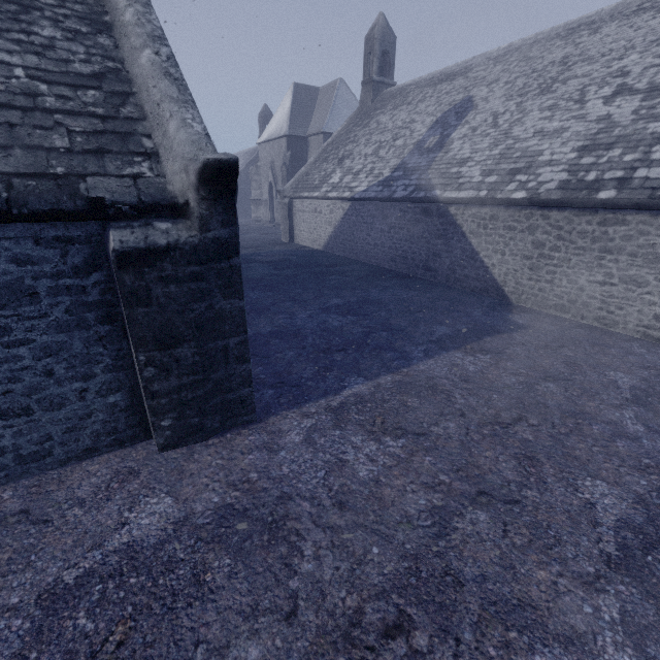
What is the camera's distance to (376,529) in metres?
3.15

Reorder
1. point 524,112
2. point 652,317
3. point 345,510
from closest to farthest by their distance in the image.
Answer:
point 345,510 → point 652,317 → point 524,112

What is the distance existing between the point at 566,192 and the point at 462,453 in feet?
25.0

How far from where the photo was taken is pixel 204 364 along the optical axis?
3.93m

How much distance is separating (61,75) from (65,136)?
97 centimetres

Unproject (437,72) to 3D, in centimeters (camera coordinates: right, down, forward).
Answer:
(573, -1368, 1755)

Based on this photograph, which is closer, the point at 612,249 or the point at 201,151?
the point at 201,151

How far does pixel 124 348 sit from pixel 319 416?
2624mm

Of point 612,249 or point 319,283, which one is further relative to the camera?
point 319,283

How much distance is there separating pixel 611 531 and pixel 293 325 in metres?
6.40

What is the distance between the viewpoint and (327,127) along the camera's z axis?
88.3 feet

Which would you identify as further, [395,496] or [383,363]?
[383,363]

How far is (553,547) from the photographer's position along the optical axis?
3.01 metres

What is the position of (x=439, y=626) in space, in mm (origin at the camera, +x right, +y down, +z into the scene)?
(815, 2200, 2449)

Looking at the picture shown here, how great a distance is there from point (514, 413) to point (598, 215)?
19.6 feet

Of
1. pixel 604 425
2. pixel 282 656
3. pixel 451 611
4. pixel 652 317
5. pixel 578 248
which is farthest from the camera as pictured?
pixel 578 248

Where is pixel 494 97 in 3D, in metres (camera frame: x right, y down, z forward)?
(6.33, -8.95, 12.70)

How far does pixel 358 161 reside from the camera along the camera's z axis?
56.3 feet

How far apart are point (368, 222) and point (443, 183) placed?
406cm

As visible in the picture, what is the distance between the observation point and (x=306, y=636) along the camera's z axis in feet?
7.83

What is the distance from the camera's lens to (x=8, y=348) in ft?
10.6

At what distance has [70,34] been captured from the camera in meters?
3.96

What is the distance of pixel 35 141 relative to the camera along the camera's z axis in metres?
3.15
